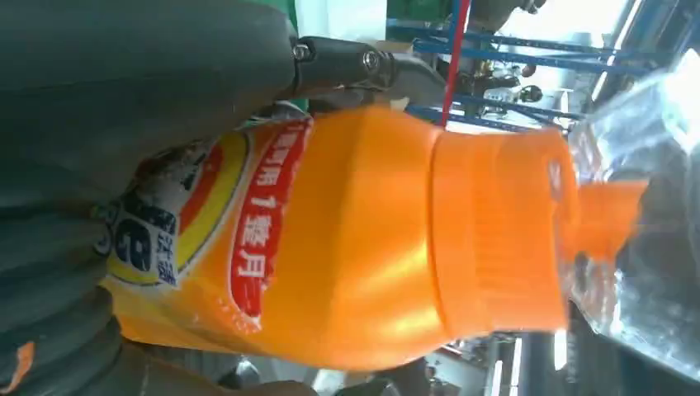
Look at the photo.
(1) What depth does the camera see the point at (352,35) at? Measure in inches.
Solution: 37.2 inches.
